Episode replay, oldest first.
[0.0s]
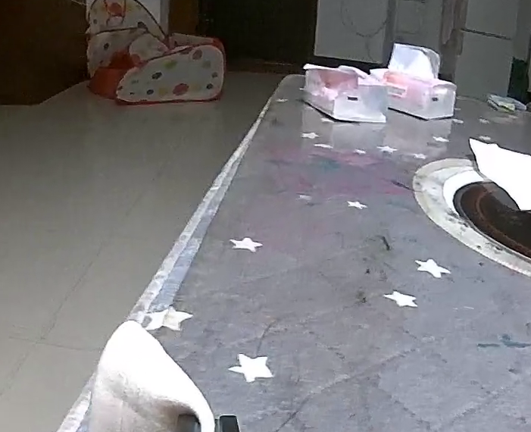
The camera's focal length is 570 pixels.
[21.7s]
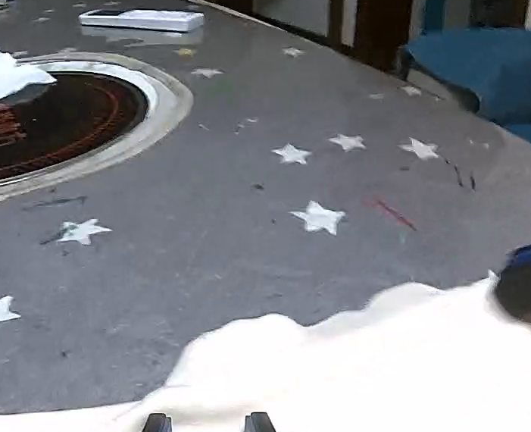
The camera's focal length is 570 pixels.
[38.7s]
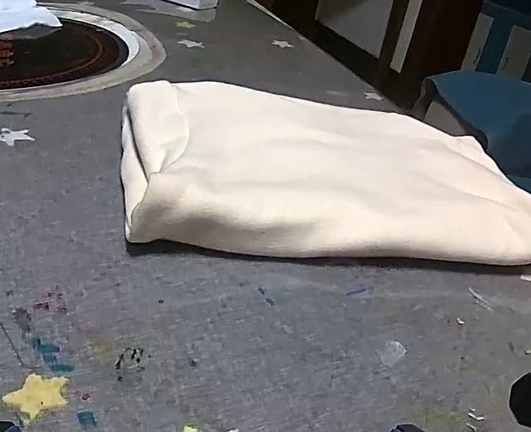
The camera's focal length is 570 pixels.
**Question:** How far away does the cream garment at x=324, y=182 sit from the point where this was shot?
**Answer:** 29.6cm

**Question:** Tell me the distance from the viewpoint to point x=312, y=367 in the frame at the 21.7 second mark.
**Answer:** 18.5cm

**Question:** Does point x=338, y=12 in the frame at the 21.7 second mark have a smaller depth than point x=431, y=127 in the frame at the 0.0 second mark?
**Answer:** No

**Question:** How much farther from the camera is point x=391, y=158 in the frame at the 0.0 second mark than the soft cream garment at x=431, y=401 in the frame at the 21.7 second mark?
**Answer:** 46.9cm

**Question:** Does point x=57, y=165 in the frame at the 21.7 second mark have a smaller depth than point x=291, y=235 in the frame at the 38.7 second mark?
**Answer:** No

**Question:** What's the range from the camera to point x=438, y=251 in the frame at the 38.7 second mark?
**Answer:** 28.8cm

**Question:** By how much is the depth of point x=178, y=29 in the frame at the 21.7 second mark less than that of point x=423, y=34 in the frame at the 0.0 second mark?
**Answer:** 396.1cm

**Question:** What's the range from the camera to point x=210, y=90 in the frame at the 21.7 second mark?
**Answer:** 45.3cm

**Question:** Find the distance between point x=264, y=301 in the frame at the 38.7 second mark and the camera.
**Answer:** 24.2cm

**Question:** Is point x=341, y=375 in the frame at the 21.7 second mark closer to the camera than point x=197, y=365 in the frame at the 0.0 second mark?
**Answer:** Yes

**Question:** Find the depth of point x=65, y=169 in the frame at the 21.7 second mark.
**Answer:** 33.2cm

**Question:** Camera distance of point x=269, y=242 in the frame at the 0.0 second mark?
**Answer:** 42.7cm

